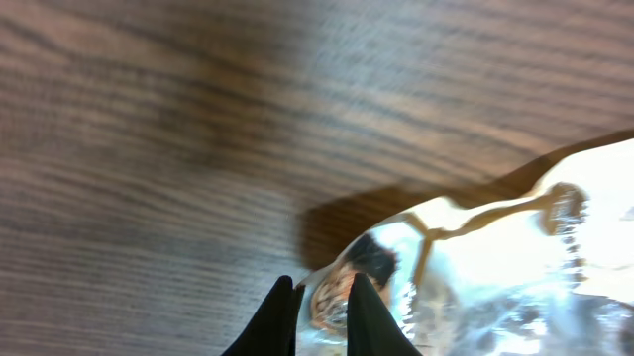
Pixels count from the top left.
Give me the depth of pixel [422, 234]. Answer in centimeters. 12.1 centimetres.
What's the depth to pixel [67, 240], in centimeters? 11.9 centimetres.
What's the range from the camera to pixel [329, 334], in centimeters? 11.1 centimetres.
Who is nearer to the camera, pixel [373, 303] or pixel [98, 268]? Pixel [373, 303].
